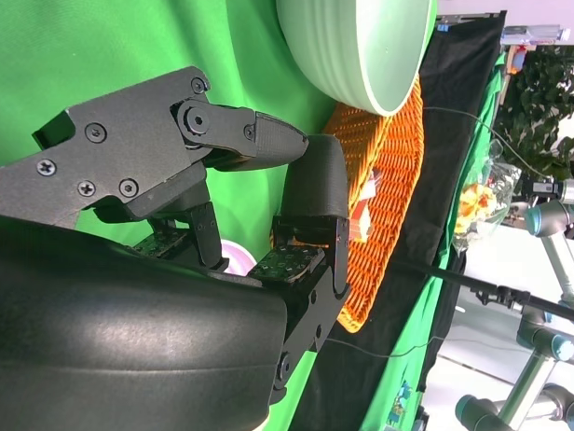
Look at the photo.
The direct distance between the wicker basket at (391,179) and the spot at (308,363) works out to 29.5 centimeters.
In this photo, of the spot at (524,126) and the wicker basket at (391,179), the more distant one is the spot at (524,126).
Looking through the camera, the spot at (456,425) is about 154.9 centimeters away.
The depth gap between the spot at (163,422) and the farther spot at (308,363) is 45.7 centimeters.
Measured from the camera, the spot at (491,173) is 97.4 centimeters away.
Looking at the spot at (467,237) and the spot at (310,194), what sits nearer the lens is the spot at (310,194).
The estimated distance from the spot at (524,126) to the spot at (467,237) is 340.8 centimeters.
